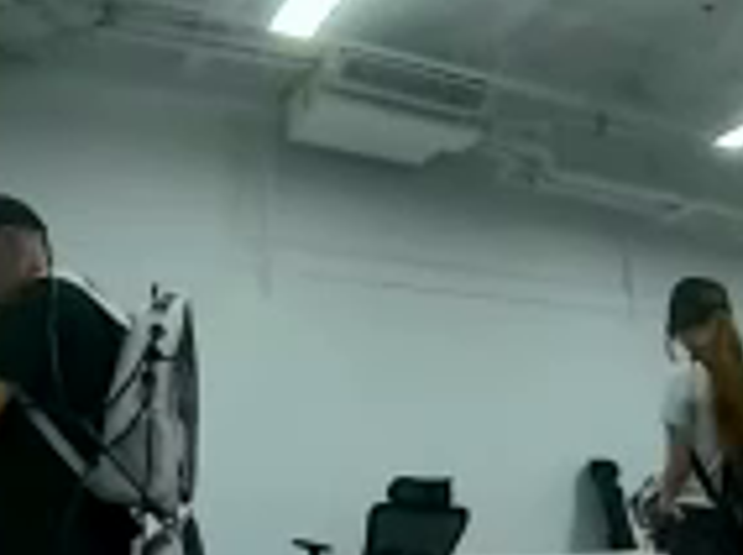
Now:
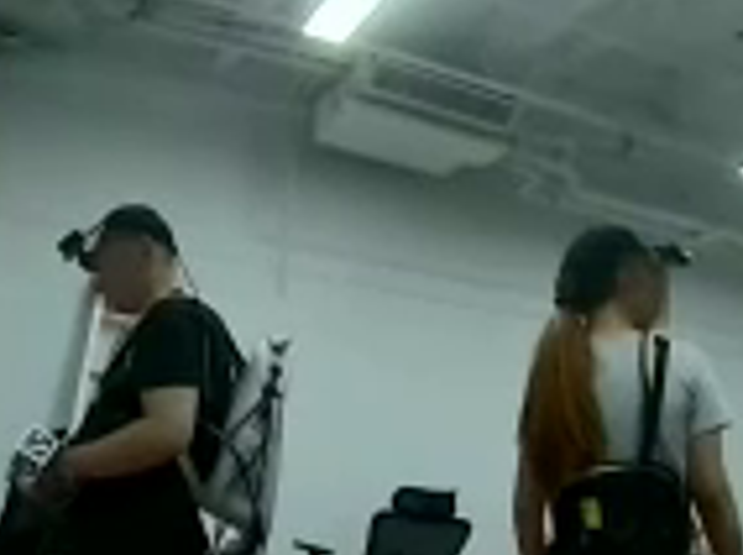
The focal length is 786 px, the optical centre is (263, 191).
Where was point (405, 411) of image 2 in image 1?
[394, 402]
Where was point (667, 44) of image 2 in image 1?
[633, 20]
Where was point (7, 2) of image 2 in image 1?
out of view
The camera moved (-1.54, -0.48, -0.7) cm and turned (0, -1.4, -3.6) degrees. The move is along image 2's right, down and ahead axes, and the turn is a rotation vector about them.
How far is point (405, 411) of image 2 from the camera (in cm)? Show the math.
Match in image 1: (394, 402)
Lens distortion: small
Corrected for the turn = (394, 402) rotated by (0, 1.4, 3.6) degrees = (400, 411)
Parallax in x = 400 − 405 = -5 px, too small to triangulate
Estimated depth ≈ 389.0 cm
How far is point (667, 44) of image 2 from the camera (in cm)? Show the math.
Match in image 1: (633, 20)
Lens distortion: too large to triangulate
Estimated depth ≈ 382.0 cm
